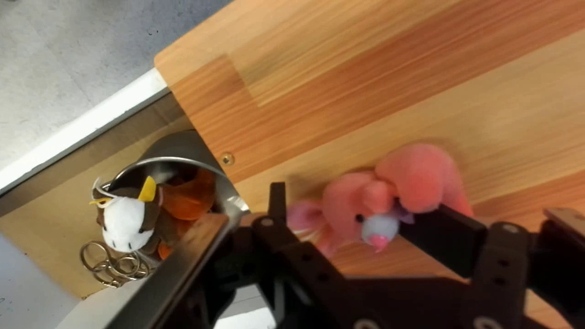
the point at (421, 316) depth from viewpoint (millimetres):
81
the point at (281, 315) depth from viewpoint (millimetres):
97
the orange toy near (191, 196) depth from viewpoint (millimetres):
264
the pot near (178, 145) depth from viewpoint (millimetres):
243
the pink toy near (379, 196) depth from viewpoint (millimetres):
144
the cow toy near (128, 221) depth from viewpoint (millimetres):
225
